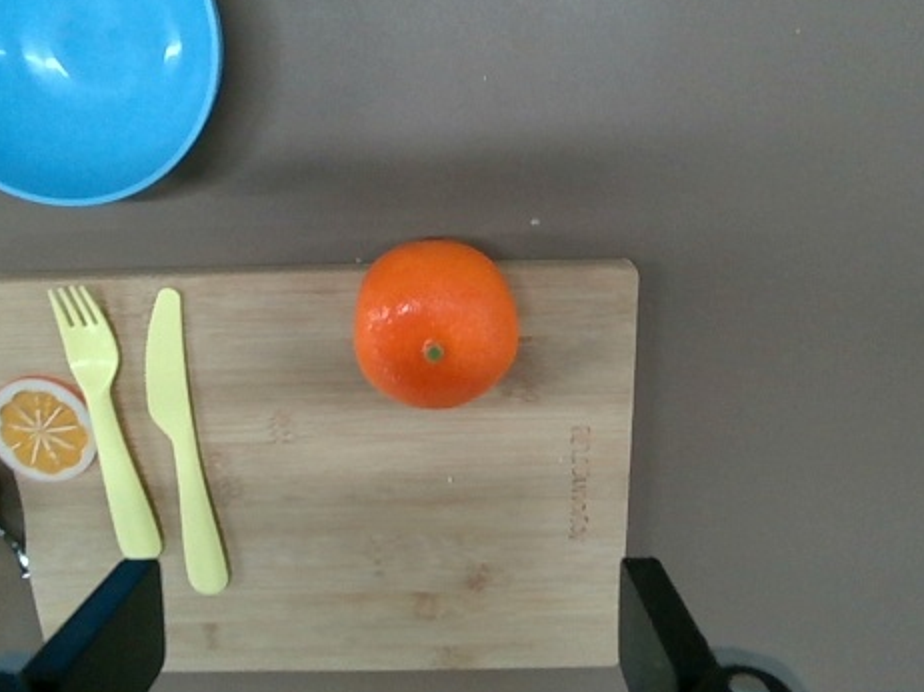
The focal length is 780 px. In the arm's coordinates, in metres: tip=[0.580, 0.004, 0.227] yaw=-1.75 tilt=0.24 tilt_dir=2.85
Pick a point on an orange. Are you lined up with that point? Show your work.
Orange: at (439, 329)
Where the gripper would land: (427, 304)
Gap right in the picture: about 0.004 m
Gap up in the picture: about -0.010 m
Picture right, in the arm's axes = (cos(yaw), sin(yaw)) = (cos(-1.75), sin(-1.75)) = (-0.178, -0.984)
Picture up, in the arm's axes = (-sin(yaw), cos(yaw)) = (0.984, -0.178)
Move = gap right * picture right + gap up * picture up = 0.004 * (-0.178, -0.984) + (-0.010) * (0.984, -0.178) = (-0.011, -0.002) m
New position = tip + move = (0.580, 0.004) + (-0.011, -0.002) = (0.569, 0.002) m
Distance to move = sqrt((-0.011)^2 + (-0.002)^2) = 0.011 m
Lined up (within 0.02 m)? 0.011 < 0.02, so yes
